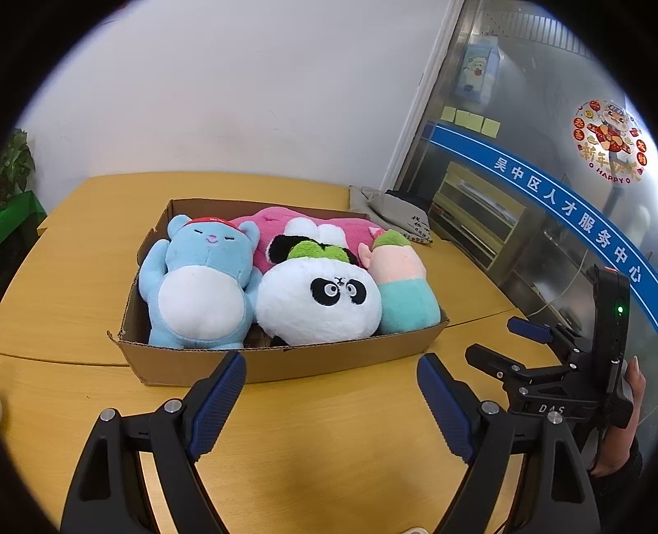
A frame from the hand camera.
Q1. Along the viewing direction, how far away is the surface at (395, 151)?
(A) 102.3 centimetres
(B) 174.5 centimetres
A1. A

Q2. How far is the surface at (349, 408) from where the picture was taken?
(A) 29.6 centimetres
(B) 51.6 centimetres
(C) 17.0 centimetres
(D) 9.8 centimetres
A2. A

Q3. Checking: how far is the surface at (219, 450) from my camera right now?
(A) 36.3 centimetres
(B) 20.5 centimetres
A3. B

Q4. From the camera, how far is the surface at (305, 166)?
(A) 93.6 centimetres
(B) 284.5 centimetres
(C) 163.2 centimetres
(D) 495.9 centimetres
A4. A

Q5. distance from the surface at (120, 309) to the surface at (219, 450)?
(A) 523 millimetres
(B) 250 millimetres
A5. B

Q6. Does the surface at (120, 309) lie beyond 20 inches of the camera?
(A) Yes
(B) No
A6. B

